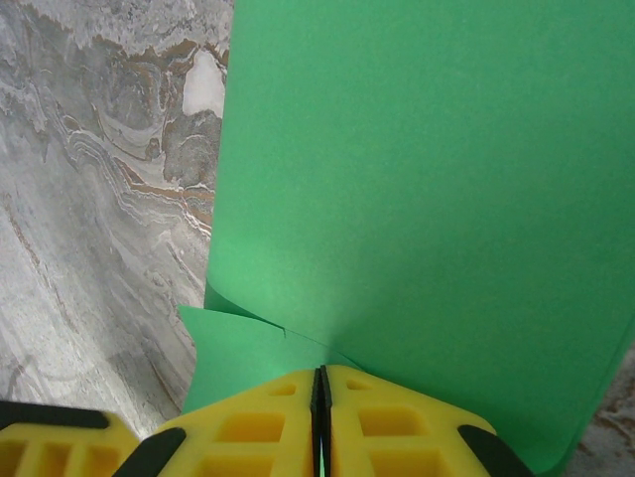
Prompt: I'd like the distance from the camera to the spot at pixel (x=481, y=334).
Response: 0.069 metres

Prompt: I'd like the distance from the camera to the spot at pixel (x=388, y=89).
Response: 0.073 metres

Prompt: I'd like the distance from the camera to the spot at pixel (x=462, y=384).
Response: 0.073 metres

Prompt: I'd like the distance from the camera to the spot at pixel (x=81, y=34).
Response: 0.145 metres

